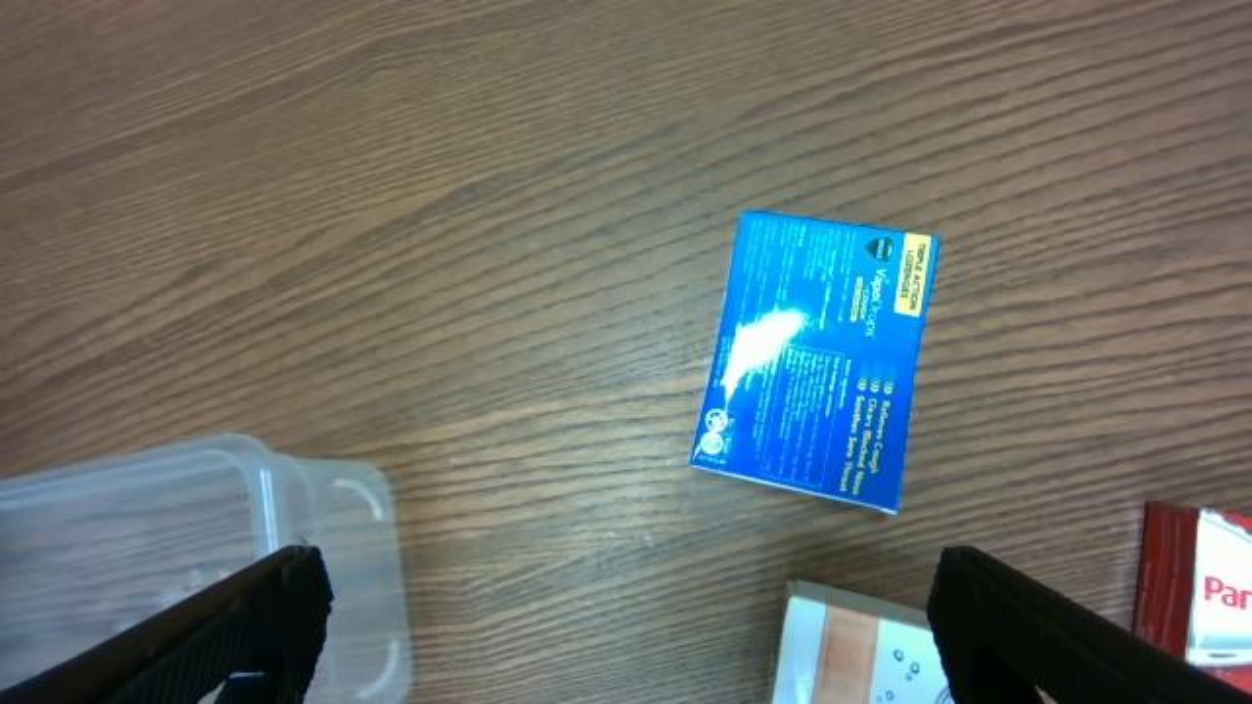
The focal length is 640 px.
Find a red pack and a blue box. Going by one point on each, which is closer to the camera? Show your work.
Red pack: pixel (1204, 585), depth ≈ 22.0 cm
Blue box: pixel (818, 362), depth ≈ 25.9 cm
Depths: 22.0 < 25.9
Closer: red pack
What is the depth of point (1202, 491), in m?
0.252
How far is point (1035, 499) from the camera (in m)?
0.261
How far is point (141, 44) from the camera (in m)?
0.386
